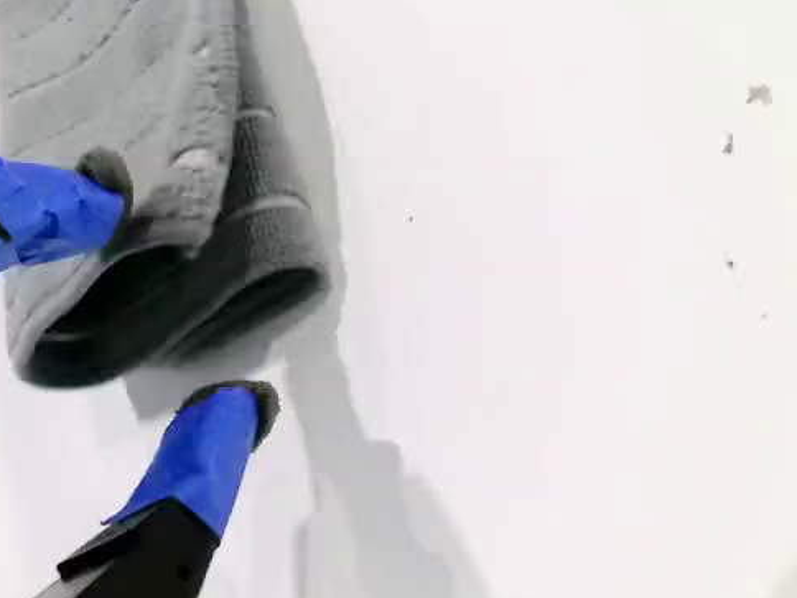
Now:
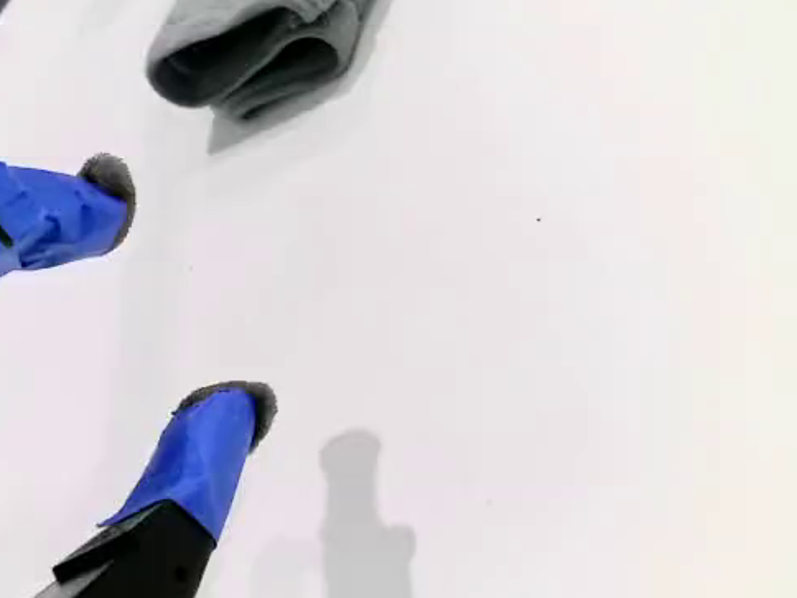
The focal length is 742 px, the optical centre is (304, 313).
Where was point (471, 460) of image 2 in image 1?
[487, 517]
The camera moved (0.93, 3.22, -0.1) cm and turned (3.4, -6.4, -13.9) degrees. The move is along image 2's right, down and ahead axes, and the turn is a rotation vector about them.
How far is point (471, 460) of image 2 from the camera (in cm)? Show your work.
Same point in image 1: (487, 517)
Lens distortion: small
Corrected for the turn = (487, 517) rotated by (-3.4, 6.4, 13.9) degrees = (518, 623)
Disparity in y = 623 - 460 = 163 px
Pixels from centre = 623 - 313 = 310 px
Depth = (focal length * move down - pixels from centre * move ahead) / disparity = (742 * 3.22 - 310 * (-0.1)) / 163 = (2389.24 - (-31)) / 163 = 2420.24 / 163 = 14.8 cm
